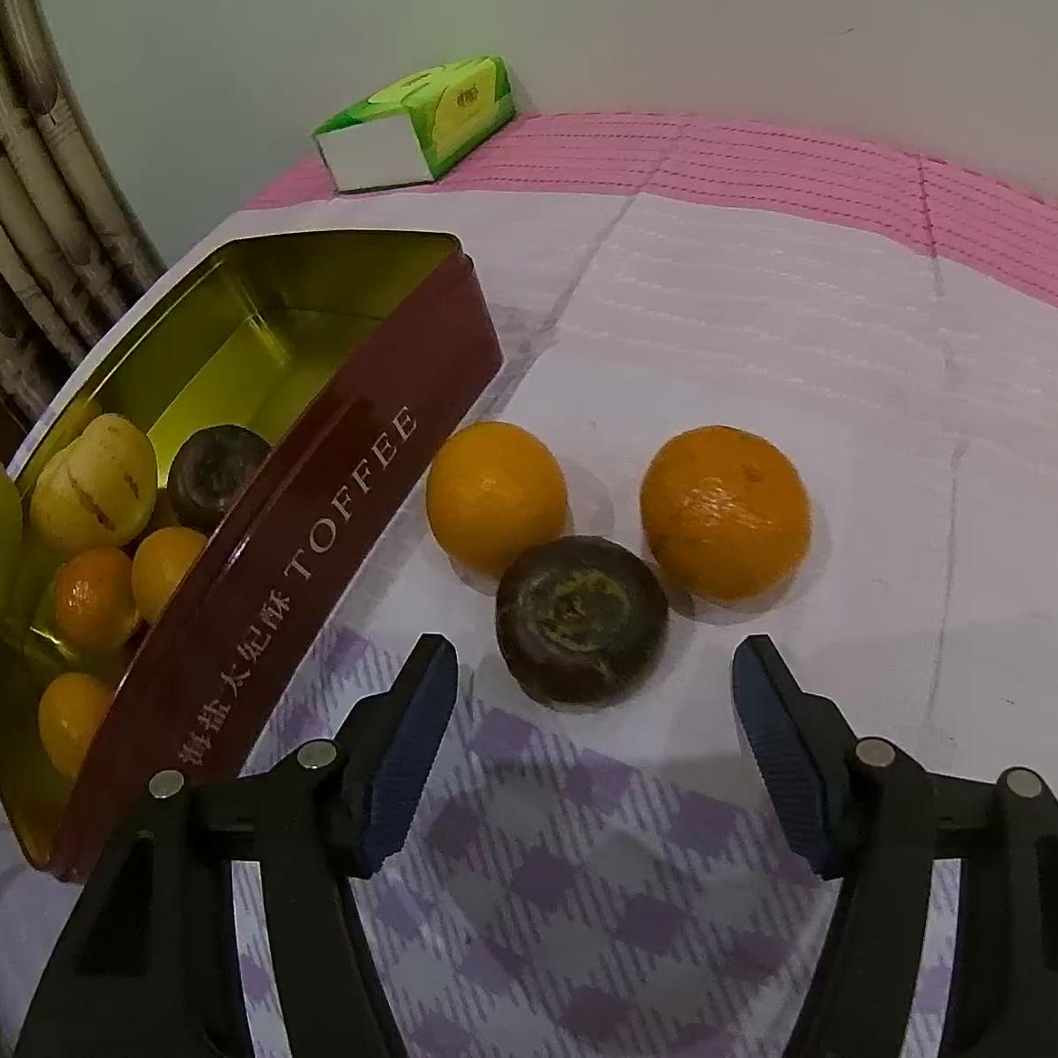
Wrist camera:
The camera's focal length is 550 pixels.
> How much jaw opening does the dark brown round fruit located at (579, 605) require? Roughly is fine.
4 cm
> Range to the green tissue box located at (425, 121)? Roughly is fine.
28 cm
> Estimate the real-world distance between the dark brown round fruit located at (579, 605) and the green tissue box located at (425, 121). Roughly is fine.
33 cm
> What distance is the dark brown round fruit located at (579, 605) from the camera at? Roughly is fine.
12 cm
